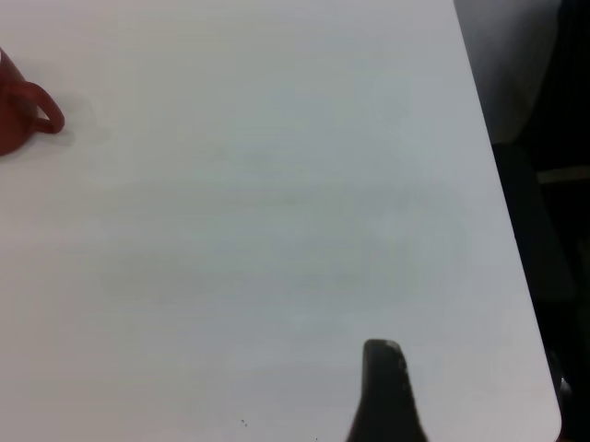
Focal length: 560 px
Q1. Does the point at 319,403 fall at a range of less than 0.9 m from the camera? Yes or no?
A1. Yes

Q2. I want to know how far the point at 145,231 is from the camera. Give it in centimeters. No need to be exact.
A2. 53

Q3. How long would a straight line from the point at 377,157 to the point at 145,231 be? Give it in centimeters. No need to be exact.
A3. 24

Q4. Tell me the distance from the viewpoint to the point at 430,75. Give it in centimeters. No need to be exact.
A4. 63

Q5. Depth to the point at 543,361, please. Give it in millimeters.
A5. 479

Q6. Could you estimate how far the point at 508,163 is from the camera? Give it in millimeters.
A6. 827

